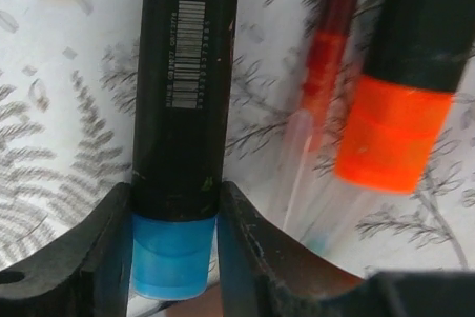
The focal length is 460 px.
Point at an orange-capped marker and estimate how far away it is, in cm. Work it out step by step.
Pixel: (421, 36)
Opposite edges: (381, 9), (472, 41)
Apparent size = sqrt((472 - 381)^2 + (41 - 9)^2) = 96 px
Real size: about 2.5 cm
Distance from the camera = focal length * real size / apparent size = 460 * 2.5 / 96 = 12.0 cm
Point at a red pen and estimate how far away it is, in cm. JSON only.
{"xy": [327, 57], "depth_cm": 12.8}
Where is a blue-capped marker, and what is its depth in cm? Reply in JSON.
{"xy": [186, 88], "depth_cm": 12.1}
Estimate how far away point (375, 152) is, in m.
0.131
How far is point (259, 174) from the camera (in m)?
0.150
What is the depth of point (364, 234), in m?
0.161
